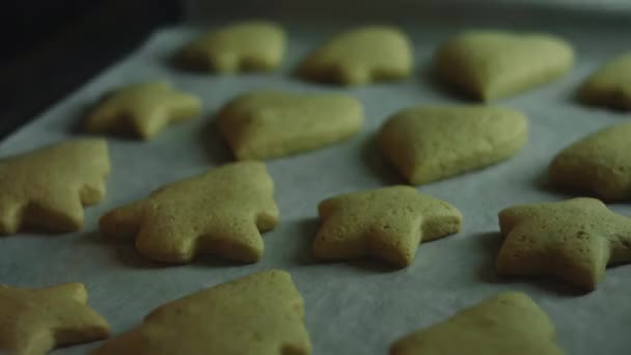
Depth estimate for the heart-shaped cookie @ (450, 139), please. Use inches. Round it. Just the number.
19
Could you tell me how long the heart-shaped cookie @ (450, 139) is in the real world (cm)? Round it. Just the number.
6
